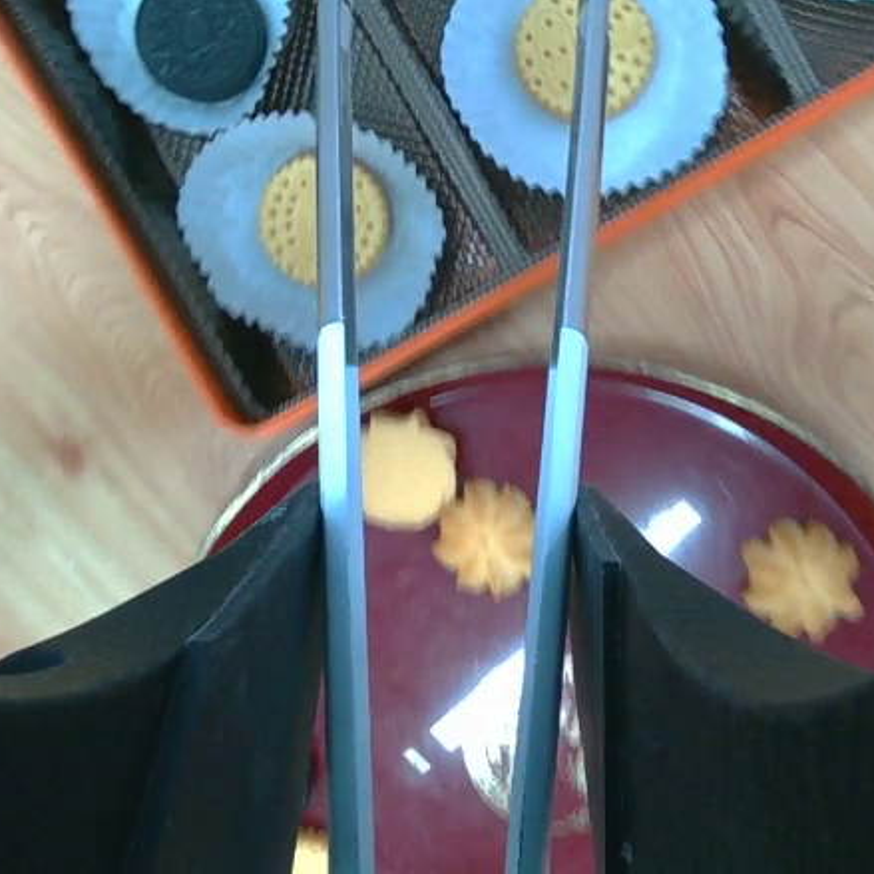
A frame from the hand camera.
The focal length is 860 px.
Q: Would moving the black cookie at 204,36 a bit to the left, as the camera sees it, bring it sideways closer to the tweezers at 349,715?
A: no
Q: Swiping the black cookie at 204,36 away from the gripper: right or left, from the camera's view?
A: left
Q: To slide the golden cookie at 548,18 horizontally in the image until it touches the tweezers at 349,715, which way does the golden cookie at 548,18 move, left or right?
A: left
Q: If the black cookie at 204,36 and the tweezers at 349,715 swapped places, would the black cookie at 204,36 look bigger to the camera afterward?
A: yes
